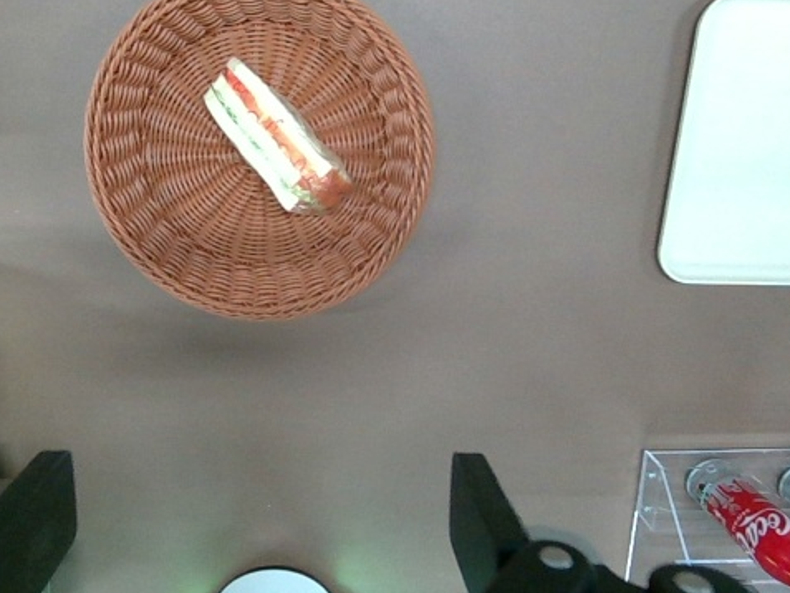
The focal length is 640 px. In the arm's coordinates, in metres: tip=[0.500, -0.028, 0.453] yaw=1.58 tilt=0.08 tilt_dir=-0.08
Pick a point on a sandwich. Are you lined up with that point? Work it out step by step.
Sandwich: at (275, 136)
Going straight down, the gripper lands at: (303, 197)
Error right in the image ~ -0.018 m
Error up in the image ~ 0.062 m
Image right, in the arm's axes = (cos(yaw), sin(yaw)) = (cos(1.58), sin(1.58)) = (-0.009, 1.000)
Image up, in the arm's axes = (-sin(yaw), cos(yaw)) = (-1.000, -0.009)
Move = error right * image right + error up * image up = -0.018 * (-0.009, 1.000) + 0.062 * (-1.000, -0.009) = (-0.062, -0.019) m
Goal = tip + move = (0.500, -0.028) + (-0.062, -0.019) = (0.438, -0.047) m
Distance to move = sqrt((-0.062)**2 + (-0.019)**2) = 0.065 m
Lined up (within 0.02 m)? 0.065 >= 0.02, so no
